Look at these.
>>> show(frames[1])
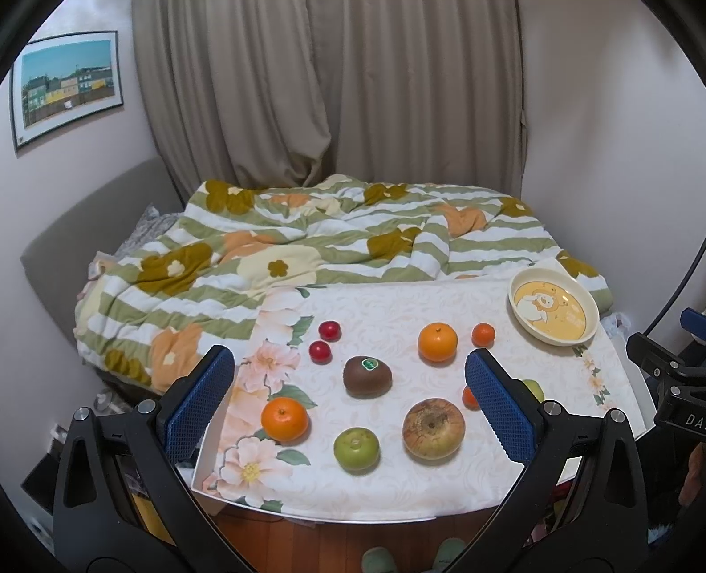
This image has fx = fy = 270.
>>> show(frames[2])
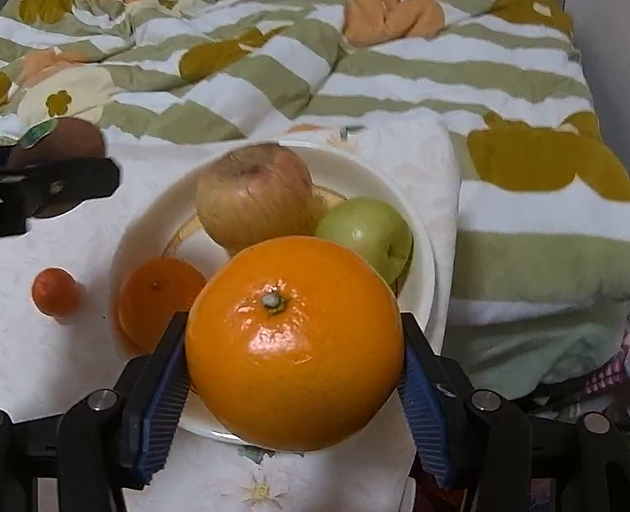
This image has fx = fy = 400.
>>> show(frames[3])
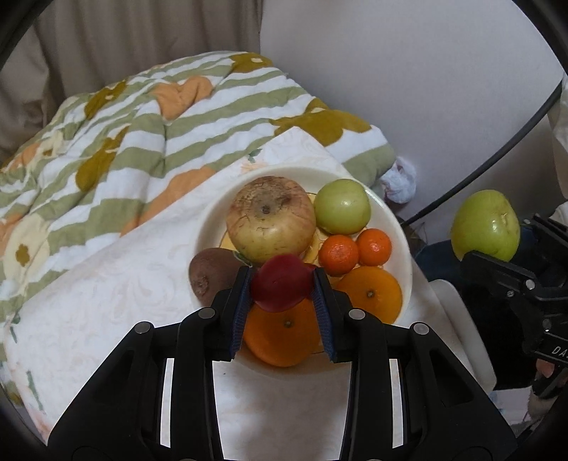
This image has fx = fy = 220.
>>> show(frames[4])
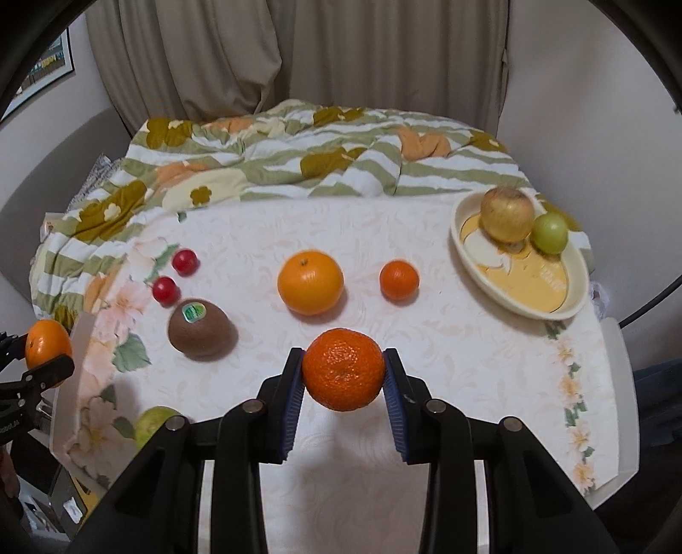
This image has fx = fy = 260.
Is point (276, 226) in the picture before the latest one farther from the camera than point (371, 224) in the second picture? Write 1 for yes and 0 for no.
0
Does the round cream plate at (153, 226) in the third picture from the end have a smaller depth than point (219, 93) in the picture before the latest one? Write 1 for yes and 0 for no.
1
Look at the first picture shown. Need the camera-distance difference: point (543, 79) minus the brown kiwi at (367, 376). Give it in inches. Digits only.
17.8
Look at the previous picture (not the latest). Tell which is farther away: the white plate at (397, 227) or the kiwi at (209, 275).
white plate
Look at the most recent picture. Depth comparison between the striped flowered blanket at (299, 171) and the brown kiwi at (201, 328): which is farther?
striped flowered blanket
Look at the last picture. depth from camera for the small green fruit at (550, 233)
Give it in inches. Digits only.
9.5
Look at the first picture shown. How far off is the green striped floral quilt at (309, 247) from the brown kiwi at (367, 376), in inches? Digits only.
25.1
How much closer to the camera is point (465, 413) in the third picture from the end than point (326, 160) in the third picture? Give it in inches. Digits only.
7.2
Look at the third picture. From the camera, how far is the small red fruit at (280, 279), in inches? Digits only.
4.1
